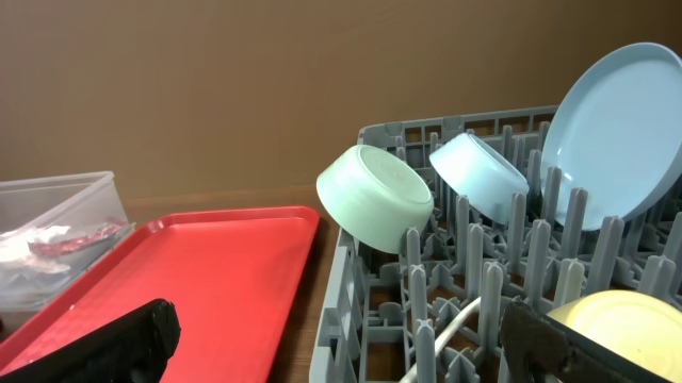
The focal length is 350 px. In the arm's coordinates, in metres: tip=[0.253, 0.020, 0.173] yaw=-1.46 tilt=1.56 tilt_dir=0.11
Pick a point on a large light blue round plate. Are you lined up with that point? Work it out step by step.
Large light blue round plate: at (614, 136)
Where the gripper would land, going straight down: below the image
Error right in the image: about 0.282 m
Error up in the image: about 0.282 m
Image right, in the arm's axes = (cos(yaw), sin(yaw)) = (cos(-1.46), sin(-1.46)) = (0.111, -0.994)
Image up, in the arm's axes = (-sin(yaw), cos(yaw)) = (0.994, 0.111)
Move = error right * image right + error up * image up = 0.282 * (0.111, -0.994) + 0.282 * (0.994, 0.111) = (0.312, -0.249) m
Goal = tip + move = (0.253, 0.020) + (0.312, -0.249) = (0.565, -0.229) m
Length of the move = sqrt(0.312^2 + (-0.249)^2) = 0.399 m
Lined up (within 0.02 m)? 0.399 >= 0.02, so no
